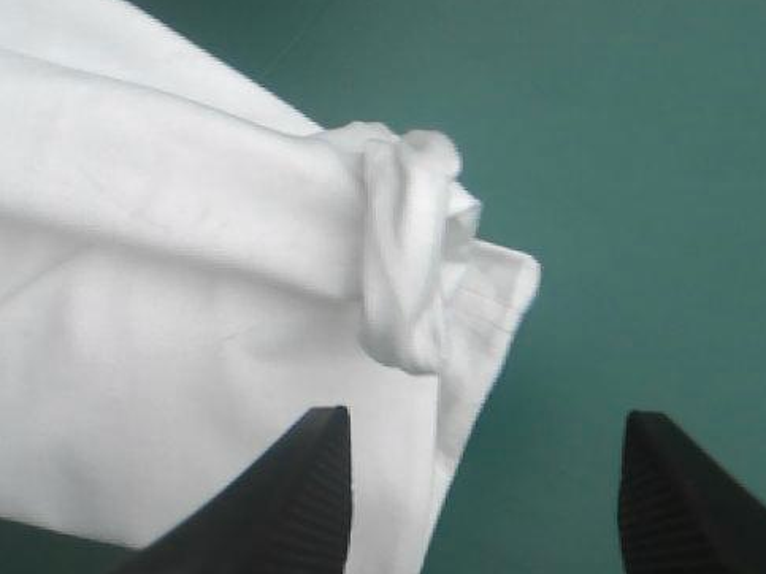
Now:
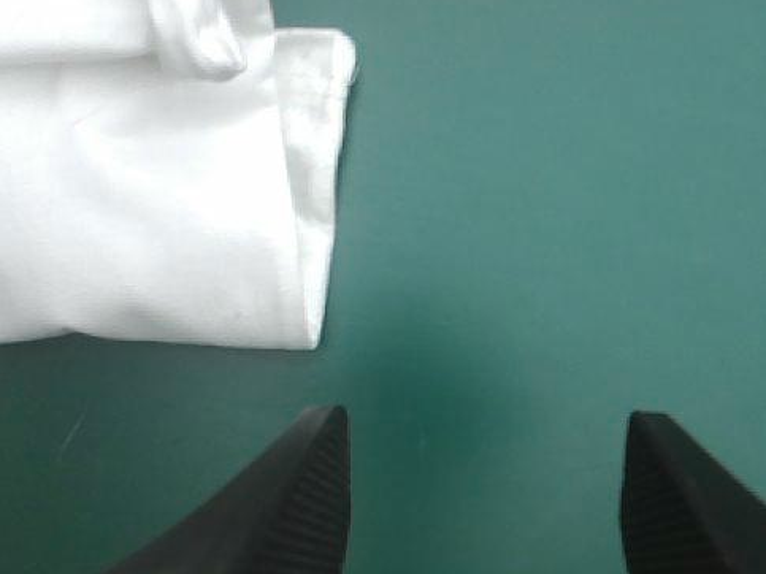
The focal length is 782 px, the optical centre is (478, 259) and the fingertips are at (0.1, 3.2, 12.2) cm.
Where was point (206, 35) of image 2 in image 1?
[421, 328]
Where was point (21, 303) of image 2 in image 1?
[111, 517]
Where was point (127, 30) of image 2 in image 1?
[325, 268]
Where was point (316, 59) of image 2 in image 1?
[495, 278]
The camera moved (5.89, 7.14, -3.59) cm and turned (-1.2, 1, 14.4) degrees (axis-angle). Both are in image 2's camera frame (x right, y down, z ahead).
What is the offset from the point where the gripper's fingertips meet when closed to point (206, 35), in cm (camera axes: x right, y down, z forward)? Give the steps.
Same point in image 1: (421, 328)
Lens distortion: small
Without the rotation = (421, 328) rotated by (1.2, -1, -14.4) degrees = (424, 325)
Disparity in y = 325 - 35 = 290 px
Pixels from centre = 325 - 259 = 66 px
Depth = (focal length × move down - pixels from centre × move ahead) / disparity = (782 × 7.14 - 66 × (-3.59)) / 290 = (5583.48 - (-236.94)) / 290 = 5820.42 / 290 = 20.1 cm
Right of the camera = (x - centre x) × depth / focal length = (206 - 478) × 20.1 / 782 = -7.0 cm
Down from the camera = (y - centre y) × depth / focal length = (35 - 259) × 20.1 / 782 = -5.8 cm
Offset = (right, down, depth) - fingertips = (-7.0, -5.8, 20.1) - (0.1, 3.2, 12.2) = (-7.1, -9.0, 7.9) cm
Between the fingers? no
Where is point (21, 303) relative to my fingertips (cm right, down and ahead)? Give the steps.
Same point in image 1: (111, 517)
Lens distortion: small
Without the rotation = (111, 517) rotated by (1.2, -1, -14.4) degrees = (171, 586)
Disparity in y = 586 - 303 = 283 px
Pixels from centre = 586 - 259 = 327 px
Depth = (focal length × move down - pixels from centre × move ahead) / disparity = (782 × 7.14 - 327 × (-3.59)) / 283 = (5583.48 - (-1173.93)) / 283 = 6757.41 / 283 = 23.9 cm
Right of the camera ≈ -13.8 cm
Down from the camera ≈ 1.3 cm
Offset = (right, down, depth) - fingertips = (-13.8, 1.3, 23.9) - (0.1, 3.2, 12.2) = (-13.9, -1.9, 11.7) cm
Between the fingers? no
